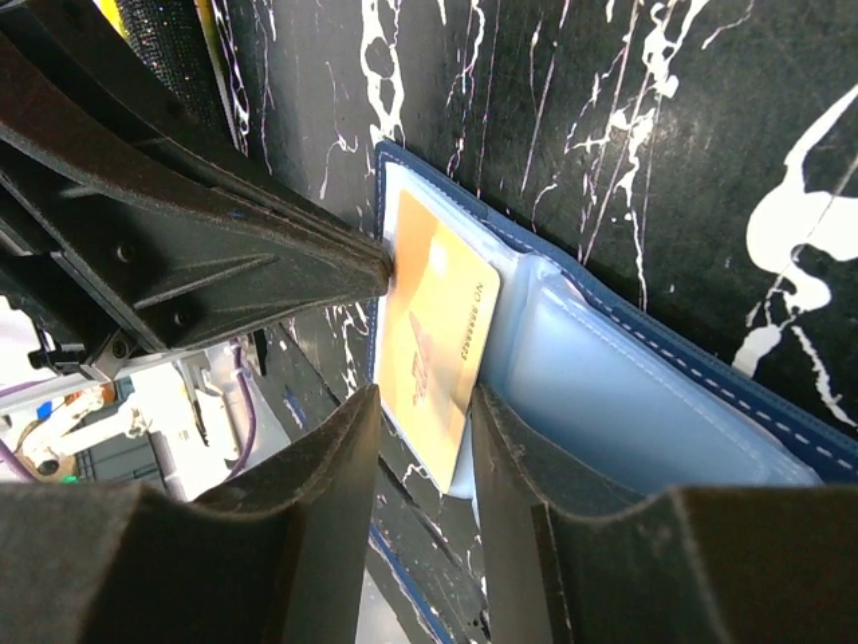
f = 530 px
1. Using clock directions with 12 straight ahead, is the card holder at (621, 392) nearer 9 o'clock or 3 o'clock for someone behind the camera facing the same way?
3 o'clock
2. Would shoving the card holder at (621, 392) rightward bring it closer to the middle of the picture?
no
